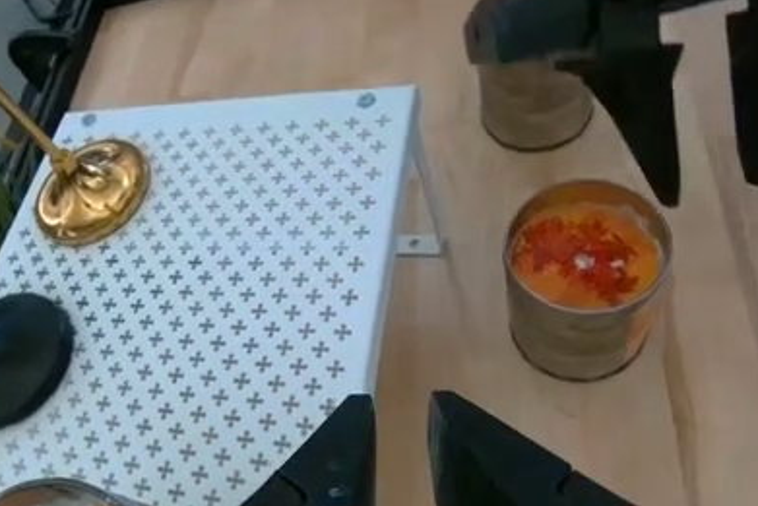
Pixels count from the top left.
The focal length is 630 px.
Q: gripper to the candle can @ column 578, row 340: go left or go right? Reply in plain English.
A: Easy: right.
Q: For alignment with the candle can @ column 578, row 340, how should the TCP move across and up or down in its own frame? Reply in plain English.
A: Shift 10.8 cm right and 6.6 cm down.
